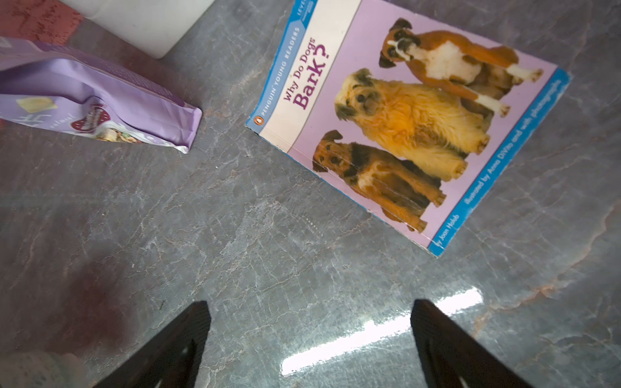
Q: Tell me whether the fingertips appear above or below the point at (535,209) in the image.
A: Below.
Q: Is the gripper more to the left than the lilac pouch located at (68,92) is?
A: No.
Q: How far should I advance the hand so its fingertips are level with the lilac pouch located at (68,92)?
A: ~12.8 cm.
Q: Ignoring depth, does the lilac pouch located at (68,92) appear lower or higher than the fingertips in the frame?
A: Higher.
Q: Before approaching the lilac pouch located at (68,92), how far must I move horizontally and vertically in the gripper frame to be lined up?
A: Left by 19.7 cm, then up by 7.5 cm.
